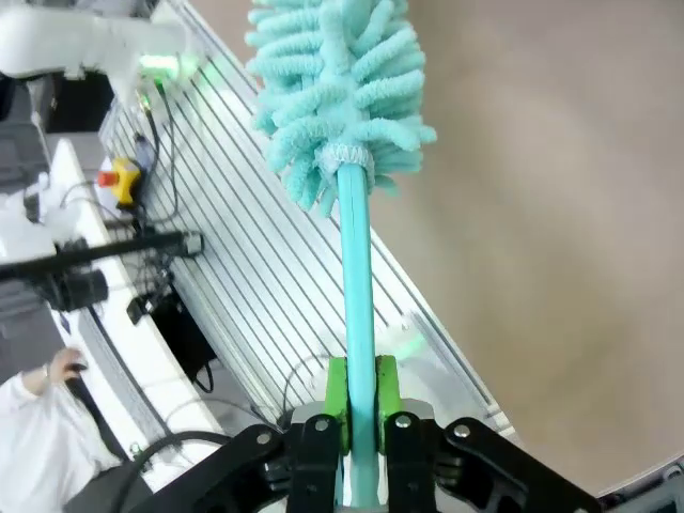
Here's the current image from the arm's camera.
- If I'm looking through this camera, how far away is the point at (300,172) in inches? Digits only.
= 5.6
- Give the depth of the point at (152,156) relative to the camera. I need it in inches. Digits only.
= 28.3
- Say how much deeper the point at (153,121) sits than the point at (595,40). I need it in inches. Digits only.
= 18.7
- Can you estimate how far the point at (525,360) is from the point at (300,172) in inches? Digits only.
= 11.2
